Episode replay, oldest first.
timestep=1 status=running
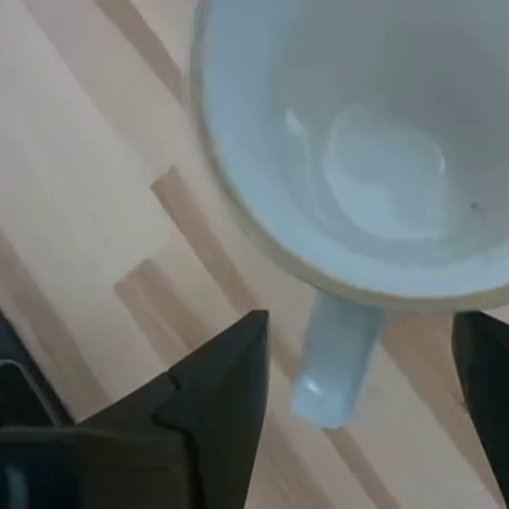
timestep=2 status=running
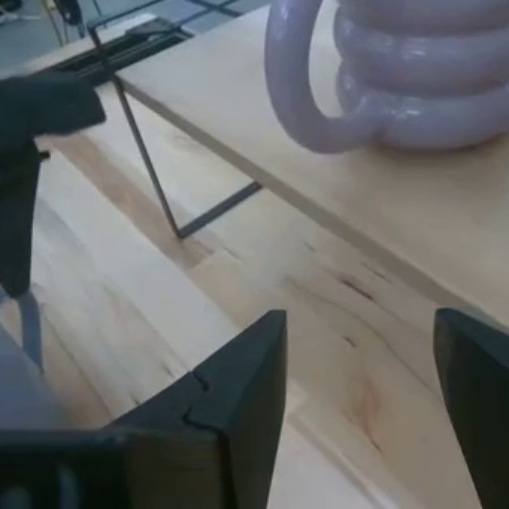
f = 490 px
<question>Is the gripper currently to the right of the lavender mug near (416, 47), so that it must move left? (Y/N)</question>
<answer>N.</answer>
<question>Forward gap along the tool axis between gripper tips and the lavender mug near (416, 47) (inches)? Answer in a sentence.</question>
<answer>The forward offset of the lavender mug near (416, 47) from the gripper's fingertips along the gripper's pointing direction is 4.0 inches.</answer>
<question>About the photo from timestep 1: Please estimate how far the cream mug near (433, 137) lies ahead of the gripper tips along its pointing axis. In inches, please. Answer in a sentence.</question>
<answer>Measured along the approach axis, the fingertips are short of the cream mug near (433, 137) by 3.8 inches.</answer>
